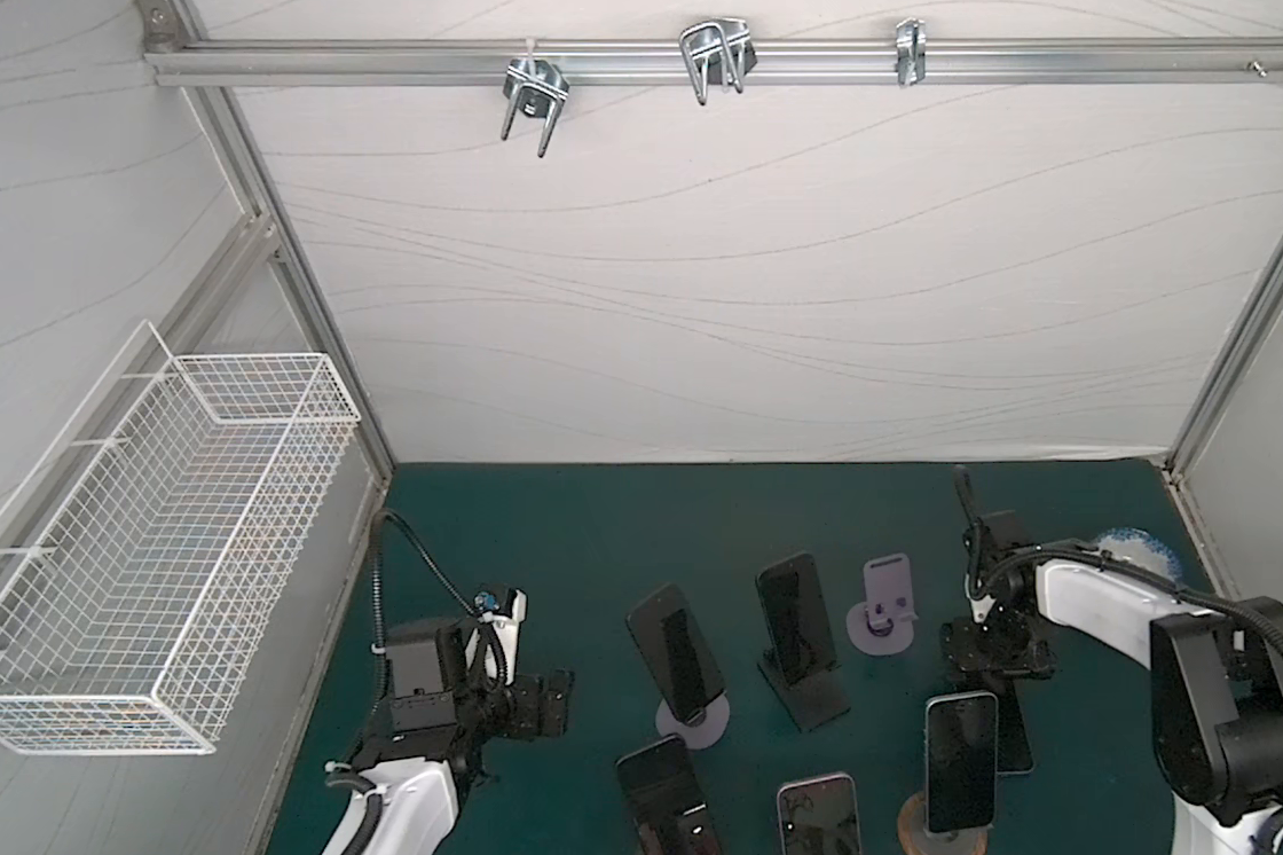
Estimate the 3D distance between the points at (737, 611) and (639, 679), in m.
0.126
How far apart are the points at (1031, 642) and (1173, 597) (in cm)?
22.9
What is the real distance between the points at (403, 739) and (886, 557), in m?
0.559
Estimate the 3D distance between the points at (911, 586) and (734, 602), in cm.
23.2
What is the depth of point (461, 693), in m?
0.732
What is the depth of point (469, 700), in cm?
74.3
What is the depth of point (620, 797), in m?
0.779
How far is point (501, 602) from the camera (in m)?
0.791
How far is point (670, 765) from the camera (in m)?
0.792
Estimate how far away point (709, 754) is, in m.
0.969
